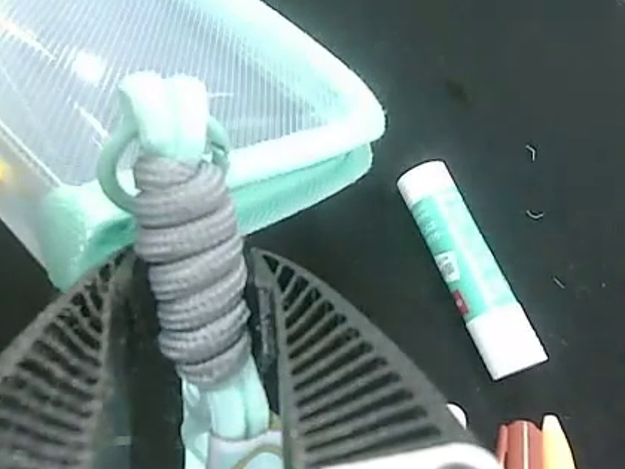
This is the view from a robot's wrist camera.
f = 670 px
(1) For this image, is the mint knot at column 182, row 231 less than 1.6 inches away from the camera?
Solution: No
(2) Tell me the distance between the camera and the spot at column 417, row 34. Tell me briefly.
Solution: Estimated at 12.3 inches.
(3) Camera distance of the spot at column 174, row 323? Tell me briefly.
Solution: About 3.9 inches.
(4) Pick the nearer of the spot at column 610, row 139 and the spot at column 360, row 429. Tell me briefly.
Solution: Closer: the spot at column 360, row 429
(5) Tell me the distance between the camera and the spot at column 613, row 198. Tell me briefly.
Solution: Looks like 12.2 inches.
